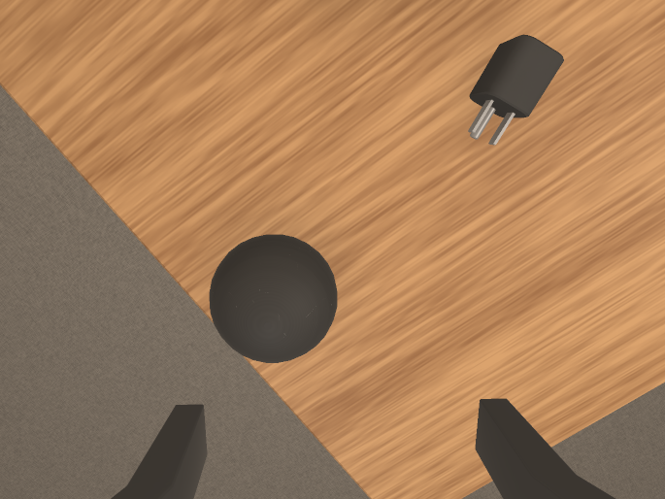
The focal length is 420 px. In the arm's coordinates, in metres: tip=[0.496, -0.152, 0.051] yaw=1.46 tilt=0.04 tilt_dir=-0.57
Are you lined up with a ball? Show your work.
Ball: at (273, 298)
Going straight down, the gripper lands at: (328, 294)
Gap right in the picture ≈ -0.026 m
Gap up in the picture ≈ 0.004 m
Picture right, in the arm's axes = (cos(yaw), sin(yaw)) = (cos(1.46), sin(1.46)) = (0.111, 0.994)
Picture up, in the arm's axes = (-sin(yaw), cos(yaw)) = (-0.994, 0.111)
Move = gap right × picture right + gap up × picture up = -0.026 × (0.111, 0.994) + 0.004 × (-0.994, 0.111) = (-0.007, -0.025) m
Target = tip + move = (0.496, -0.152) + (-0.007, -0.025) = (0.489, -0.177) m
Length of the move = √((-0.007)² + (-0.025)²) = 0.026 m
Lined up (within 0.02 m)? 0.026 ≥ 0.02, so no
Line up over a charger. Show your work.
Charger: at (513, 83)
Going straight down, the gripper lands at: (328, 294)
Gap right in the picture ≈ 0.086 m
Gap up in the picture ≈ 0.098 m
Picture right, in the arm's axes = (cos(yaw), sin(yaw)) = (cos(1.46), sin(1.46)) = (0.111, 0.994)
Picture up, in the arm's axes = (-sin(yaw), cos(yaw)) = (-0.994, 0.111)
Move = gap right × picture right + gap up × picture up = 0.086 × (0.111, 0.994) + 0.098 × (-0.994, 0.111) = (-0.088, 0.096) m
Target = tip + move = (0.496, -0.152) + (-0.088, 0.096) = (0.408, -0.056) m
Length of the move = √((-0.088)² + 0.096²) = 0.130 m
Lined up to begin with (within 0.02 m)? 0.130 ≥ 0.02, so no
